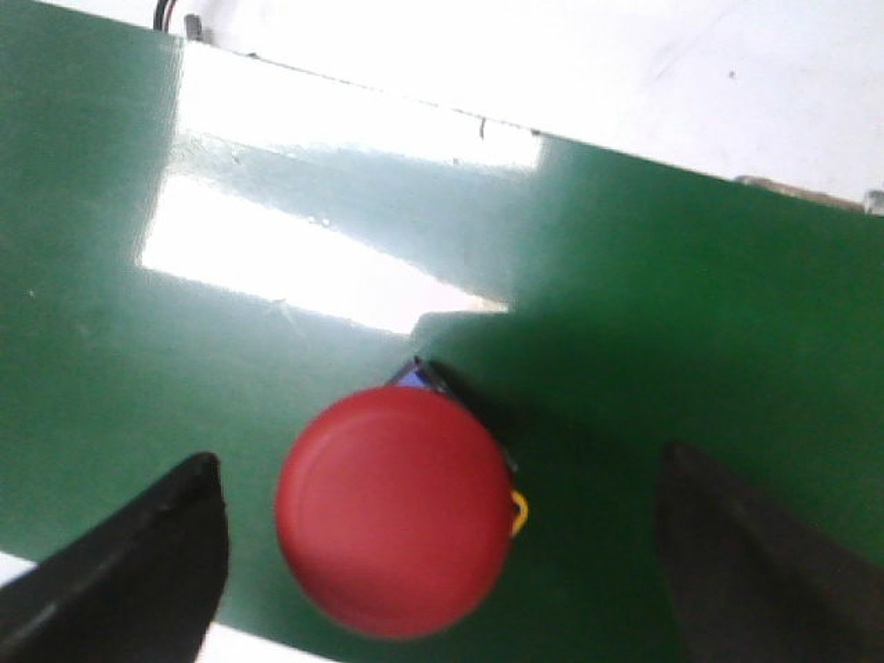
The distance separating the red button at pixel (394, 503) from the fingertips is 2.4 cm.
